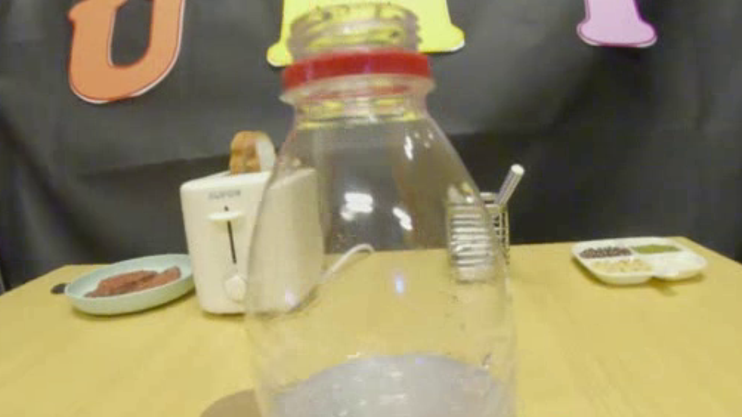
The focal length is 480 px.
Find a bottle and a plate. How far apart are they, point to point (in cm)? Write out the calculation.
Bottle: pixel (380, 327), depth: about 9.6 cm
Plate: pixel (98, 305), depth: about 45.8 cm
Gap in the image plane: about 35.2 cm
Depth gap = 45.8 - 9.6 = 36.2 cm
Straight-line distance = sqrt(gap in the image plane^2 + depth gap^2) = sqrt(35.2^2 + 36.2^2) = 50.5 cm
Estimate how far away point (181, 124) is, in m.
0.77
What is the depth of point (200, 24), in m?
0.73
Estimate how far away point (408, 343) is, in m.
0.10
